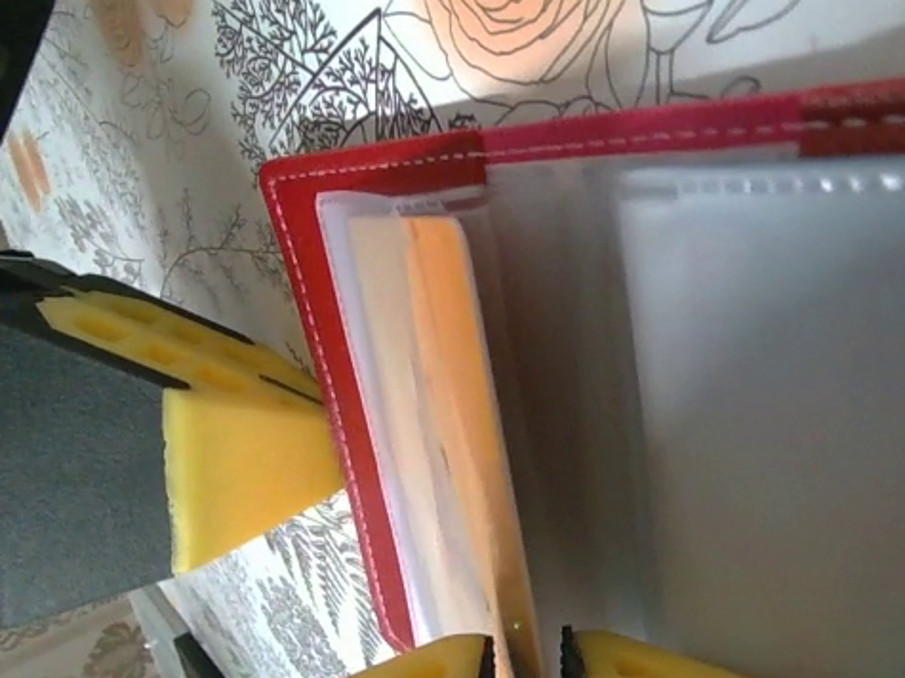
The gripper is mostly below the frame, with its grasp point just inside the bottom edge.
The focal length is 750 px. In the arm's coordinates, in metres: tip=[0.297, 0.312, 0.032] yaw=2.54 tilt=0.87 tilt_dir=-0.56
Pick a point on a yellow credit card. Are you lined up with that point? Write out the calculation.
Yellow credit card: at (458, 404)
Where the gripper would land if lowered straight down: (529, 665)
Gap right in the image ≈ -0.010 m
Gap up in the image ≈ 0.034 m
Image right, in the arm's axes = (cos(yaw), sin(yaw)) = (cos(2.54), sin(2.54)) = (-0.824, 0.566)
Image up, in the arm's axes = (-sin(yaw), cos(yaw)) = (-0.566, -0.824)
Move = gap right × image right + gap up × image up = -0.010 × (-0.824, 0.566) + 0.034 × (-0.566, -0.824) = (-0.011, -0.034) m
Target = tip + move = (0.297, 0.312) + (-0.011, -0.034) = (0.286, 0.278) m
Distance to move = √((-0.011)² + (-0.034)²) = 0.036 m
Lined up (within 0.02 m)? 0.036 ≥ 0.02, so no
